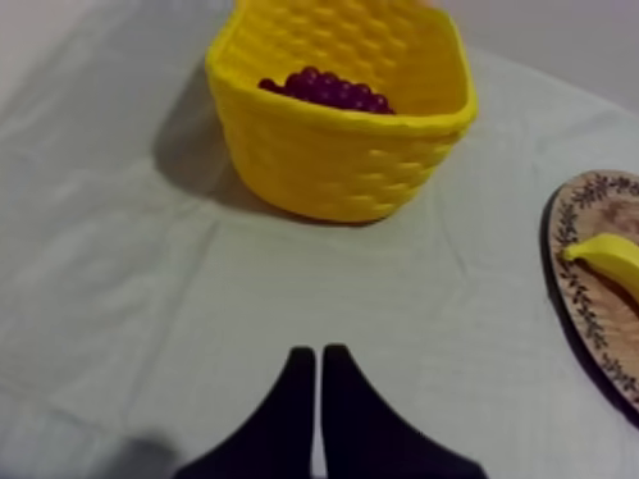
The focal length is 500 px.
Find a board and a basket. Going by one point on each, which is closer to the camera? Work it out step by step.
Board: at (616, 311), depth ≈ 35.4 cm
Basket: at (338, 160), depth ≈ 31.4 cm
Comparison: 31.4 < 35.4
Answer: basket
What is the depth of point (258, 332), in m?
0.31
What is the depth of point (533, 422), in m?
0.29
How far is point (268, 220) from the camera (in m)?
0.37
